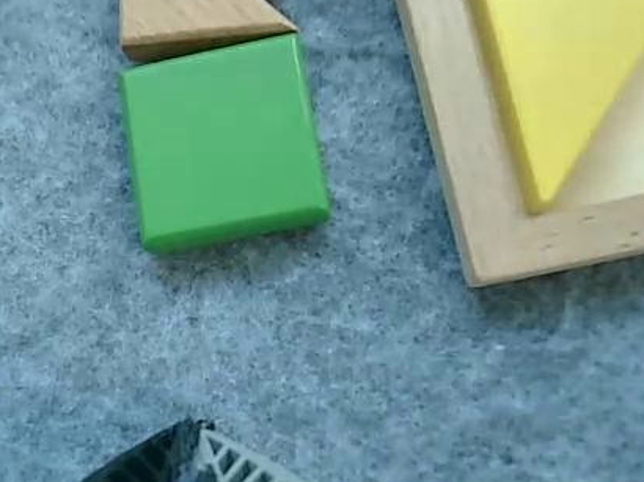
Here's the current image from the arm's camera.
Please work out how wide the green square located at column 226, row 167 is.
~1.3 inches.
